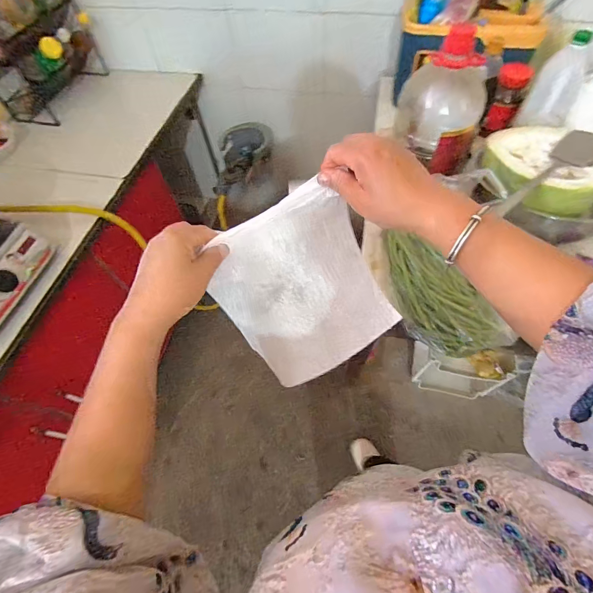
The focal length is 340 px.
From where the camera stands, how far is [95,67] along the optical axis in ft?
4.151

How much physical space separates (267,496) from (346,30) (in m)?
1.676

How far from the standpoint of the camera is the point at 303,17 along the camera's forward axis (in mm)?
1141

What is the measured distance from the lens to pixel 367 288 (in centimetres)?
42.2

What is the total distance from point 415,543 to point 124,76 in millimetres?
1680

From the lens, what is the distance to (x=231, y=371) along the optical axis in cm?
144.5

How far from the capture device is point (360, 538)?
0.241 metres

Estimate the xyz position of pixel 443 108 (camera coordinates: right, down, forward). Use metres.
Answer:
(0.274, -0.349, 0.619)

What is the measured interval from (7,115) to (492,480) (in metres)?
1.650

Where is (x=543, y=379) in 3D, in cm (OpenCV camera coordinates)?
(21.5, 7.2, 29.1)

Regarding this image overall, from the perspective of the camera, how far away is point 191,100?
140.6 cm

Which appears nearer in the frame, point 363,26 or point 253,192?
point 363,26

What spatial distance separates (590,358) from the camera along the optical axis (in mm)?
262

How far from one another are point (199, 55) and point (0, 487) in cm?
147.5

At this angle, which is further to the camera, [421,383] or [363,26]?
[421,383]

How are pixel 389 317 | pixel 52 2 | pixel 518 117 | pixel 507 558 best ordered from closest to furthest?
pixel 507 558
pixel 389 317
pixel 518 117
pixel 52 2

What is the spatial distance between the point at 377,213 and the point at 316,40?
119.5 centimetres

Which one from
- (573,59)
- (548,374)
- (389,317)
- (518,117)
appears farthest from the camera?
(518,117)

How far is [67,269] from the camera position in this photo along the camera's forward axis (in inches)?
34.87

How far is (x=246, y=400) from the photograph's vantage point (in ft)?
4.661

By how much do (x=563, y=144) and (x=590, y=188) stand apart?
13.2 centimetres

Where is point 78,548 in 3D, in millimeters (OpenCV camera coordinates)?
(-157, 183, 249)

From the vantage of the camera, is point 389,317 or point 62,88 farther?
point 62,88
